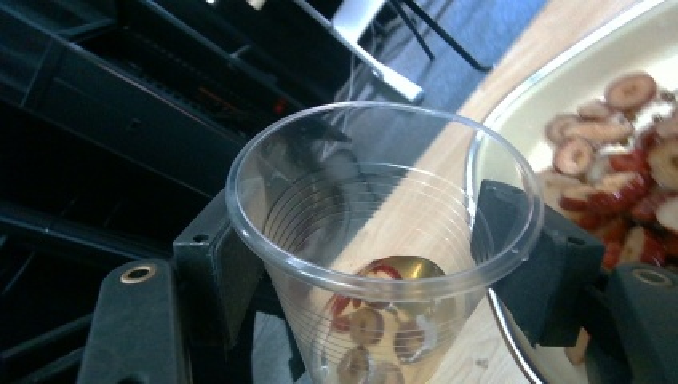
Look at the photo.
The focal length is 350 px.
Pixel x=438, y=58 or pixel x=587, y=176: which one is nearer the camera?
[A] pixel x=438, y=58 [B] pixel x=587, y=176
B
In this photo, does pixel x=427, y=149 lie less than 5.3 centimeters from the point the shot was taken from?
[A] Yes [B] No
B
Say whether pixel x=98, y=72 sits closer to the lens than pixel x=31, y=50 does.
[A] Yes [B] No
A
Is the separation between pixel x=183, y=199 and the camera under 47 centimeters?
[A] No [B] Yes
A
What distance is pixel x=186, y=88 from the camera at?
[A] 167.2 centimeters [B] 99.5 centimeters [C] 59.3 centimeters
A
